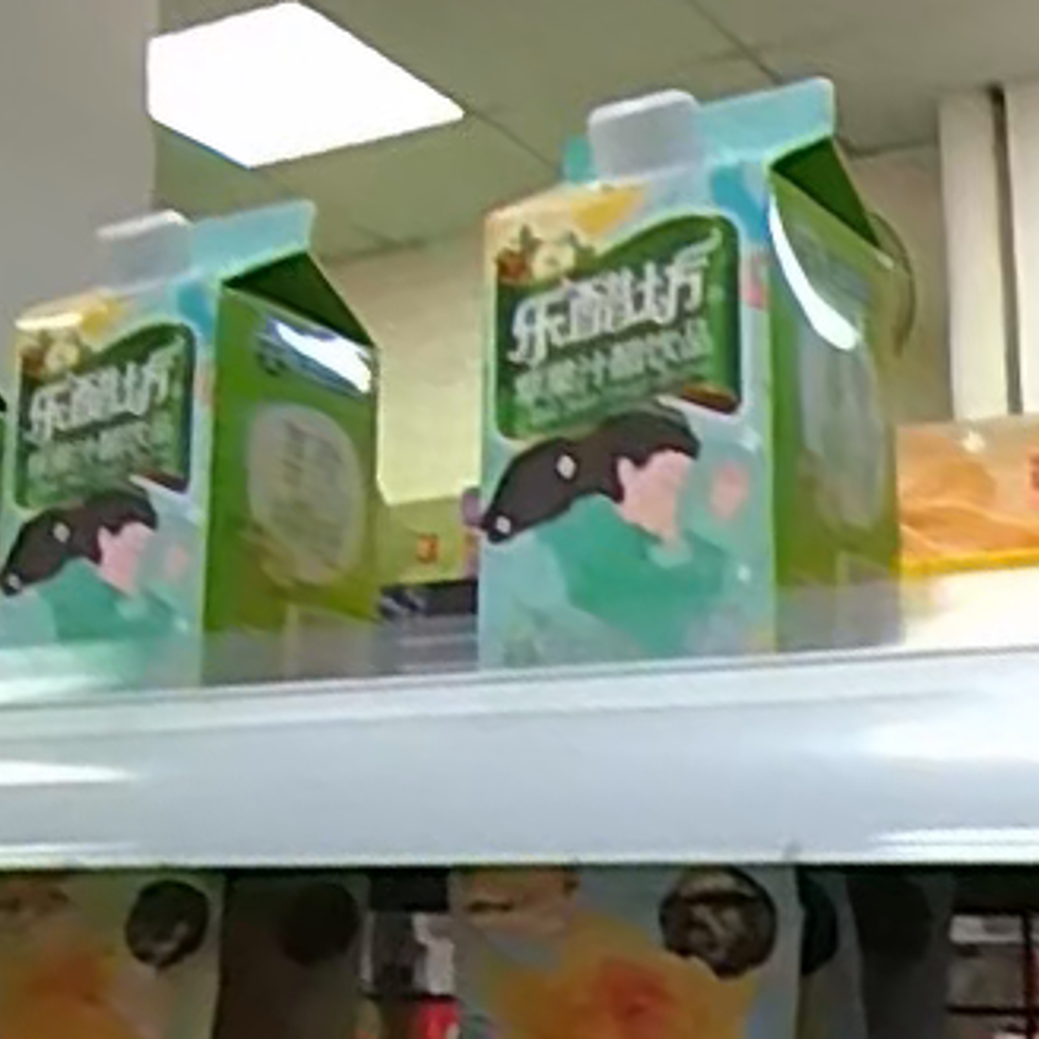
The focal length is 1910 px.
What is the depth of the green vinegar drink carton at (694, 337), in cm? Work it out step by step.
Endpoints: (675, 92), (675, 658)
Real size: about 12.7 cm
Size in the image = 658 - 92 = 566 px
Depth = focal length * real size / size in the image = 1910 * 12.7 / 566 = 42.9 cm
